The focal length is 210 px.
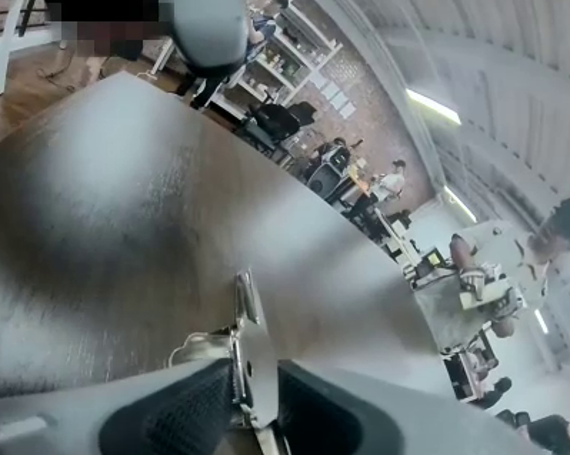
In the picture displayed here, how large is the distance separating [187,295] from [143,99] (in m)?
0.305

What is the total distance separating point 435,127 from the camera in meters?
4.109

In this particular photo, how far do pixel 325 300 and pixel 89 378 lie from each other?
9.72 inches

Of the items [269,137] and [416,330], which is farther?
[269,137]

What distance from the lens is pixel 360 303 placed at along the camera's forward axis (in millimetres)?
345

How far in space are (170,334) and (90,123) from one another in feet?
0.698

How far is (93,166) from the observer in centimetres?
13.2

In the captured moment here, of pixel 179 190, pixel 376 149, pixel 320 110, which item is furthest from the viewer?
pixel 376 149

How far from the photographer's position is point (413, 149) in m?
5.013

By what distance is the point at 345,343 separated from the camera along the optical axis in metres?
0.234

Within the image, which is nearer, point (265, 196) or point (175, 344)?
point (175, 344)

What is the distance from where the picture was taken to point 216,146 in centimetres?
32.4

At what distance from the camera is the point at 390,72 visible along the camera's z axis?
3.462m

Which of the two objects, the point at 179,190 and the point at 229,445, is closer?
the point at 229,445

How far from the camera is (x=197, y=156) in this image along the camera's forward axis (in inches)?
10.27

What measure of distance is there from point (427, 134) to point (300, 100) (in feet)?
9.345

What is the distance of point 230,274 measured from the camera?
173 millimetres

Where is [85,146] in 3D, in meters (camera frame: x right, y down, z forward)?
(-0.166, -0.075, 0.134)

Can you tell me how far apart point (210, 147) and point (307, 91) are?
13.422 ft

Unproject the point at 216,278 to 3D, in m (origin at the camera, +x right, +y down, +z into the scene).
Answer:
(-0.053, 0.040, 0.158)

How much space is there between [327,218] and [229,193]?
0.996ft

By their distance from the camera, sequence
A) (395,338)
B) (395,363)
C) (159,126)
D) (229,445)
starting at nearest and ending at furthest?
(229,445)
(159,126)
(395,363)
(395,338)

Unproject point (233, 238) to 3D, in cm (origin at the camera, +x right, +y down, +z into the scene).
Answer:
(-5.0, 1.1, 20.7)
